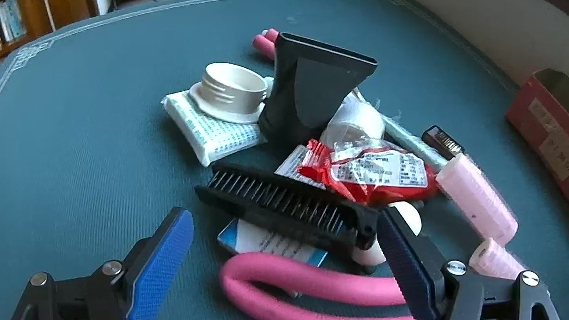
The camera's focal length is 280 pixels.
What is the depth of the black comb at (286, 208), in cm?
14.7
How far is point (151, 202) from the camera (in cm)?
17.5
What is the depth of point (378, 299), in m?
0.115
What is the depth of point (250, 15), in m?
0.380
